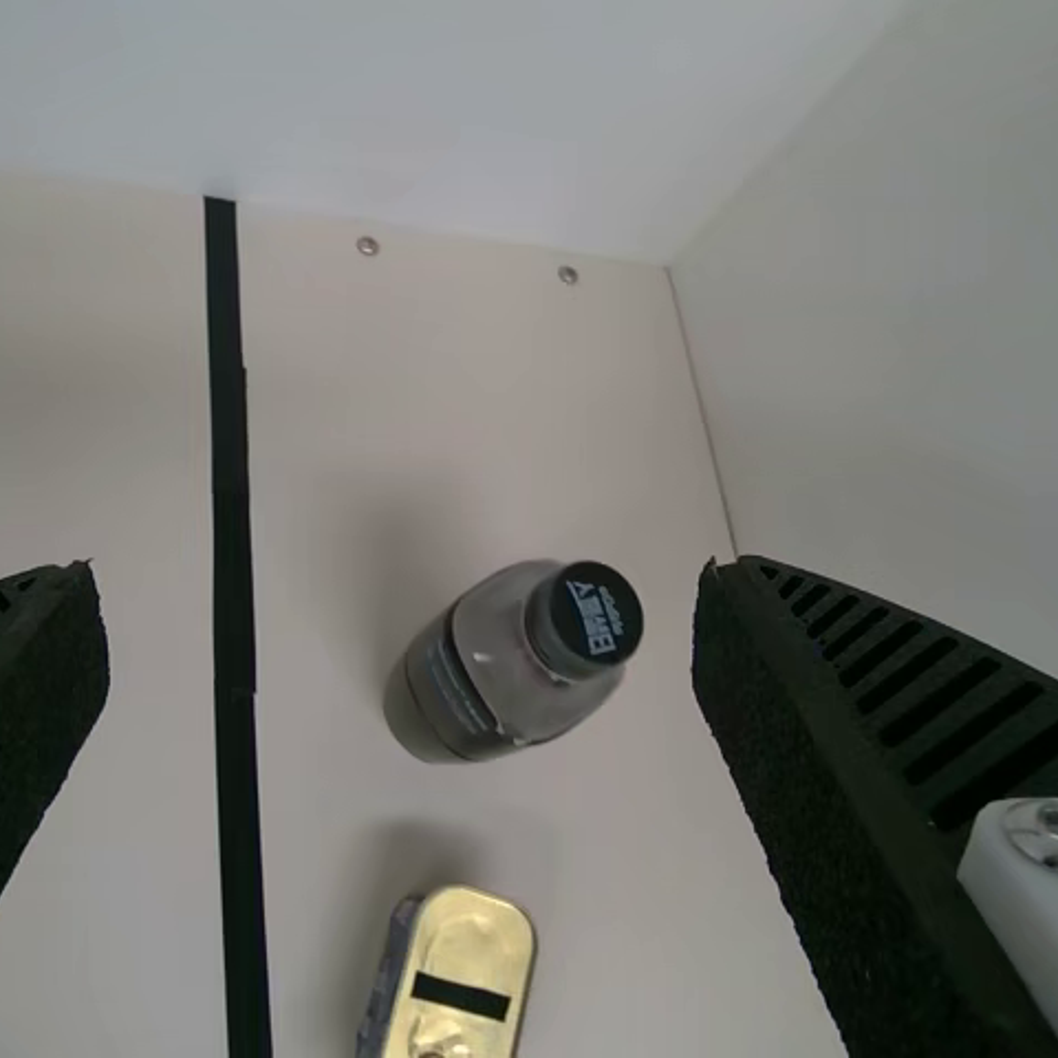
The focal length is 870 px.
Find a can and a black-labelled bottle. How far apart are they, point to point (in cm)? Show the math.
Can: at (448, 997), depth: about 35.1 cm
Black-labelled bottle: at (521, 660), depth: about 31.3 cm
Offset across the image: about 14.6 cm
Depth offset = 35.1 - 31.3 = 3.8 cm
Straight-line distance = sqrt(offset across the image^2 + depth offset^2) = sqrt(14.6^2 + 3.8^2) = 15.1 cm
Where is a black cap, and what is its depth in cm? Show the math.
Location: (585, 611)
Edge pixels: (532, 639), (637, 598)
Apparent span = sqrt((637 - 532)^2 + (639 - 598)^2) = 113 px
Real span: about 4.1 cm
Distance from the camera = focal length * real span / apparent span = 870 * 4.1 / 113 = 31.6 cm
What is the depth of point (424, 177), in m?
0.517
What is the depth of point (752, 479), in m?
0.544
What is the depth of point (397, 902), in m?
0.401
